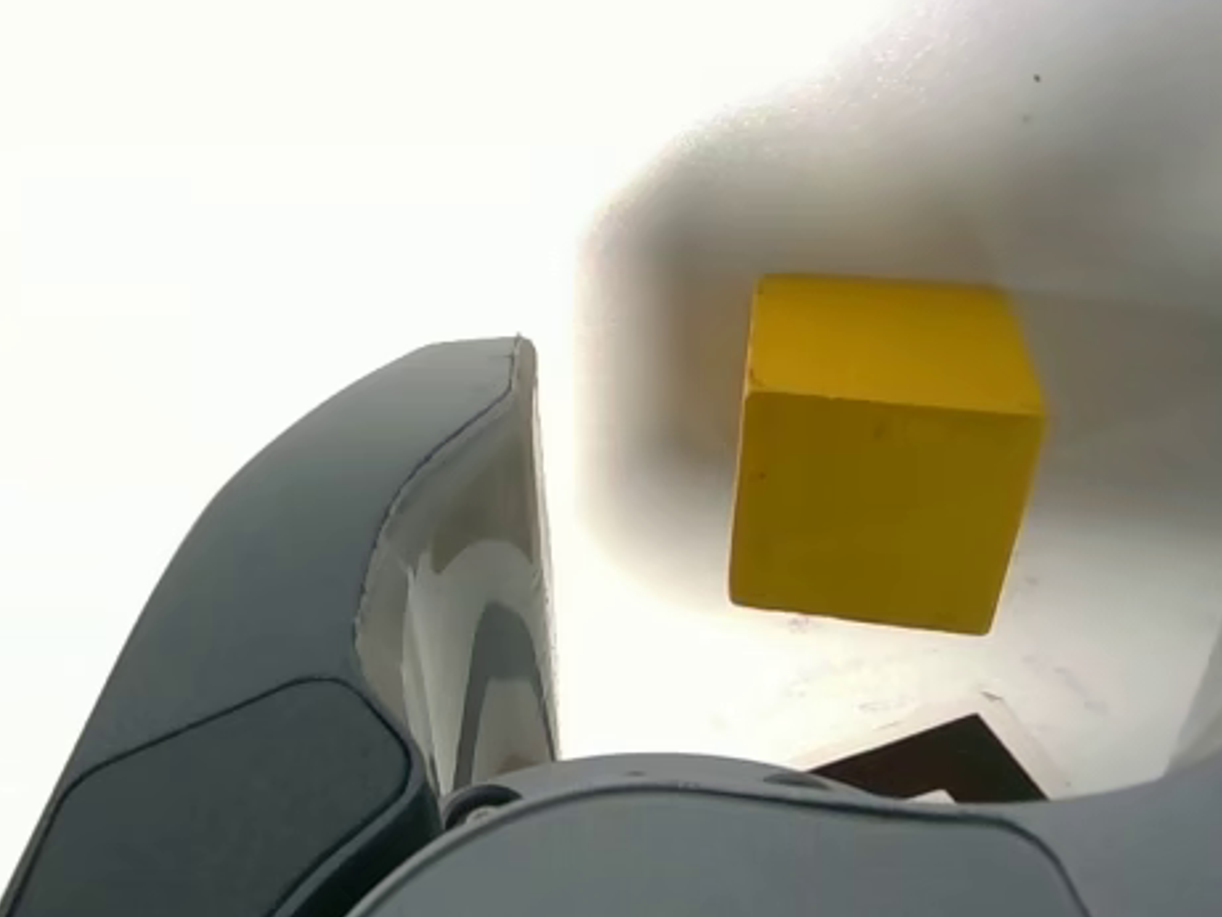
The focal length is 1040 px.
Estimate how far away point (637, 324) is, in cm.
18.8
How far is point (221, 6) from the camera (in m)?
0.17
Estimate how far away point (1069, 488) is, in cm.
18.5
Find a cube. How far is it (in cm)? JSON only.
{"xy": [884, 446], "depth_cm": 14.4}
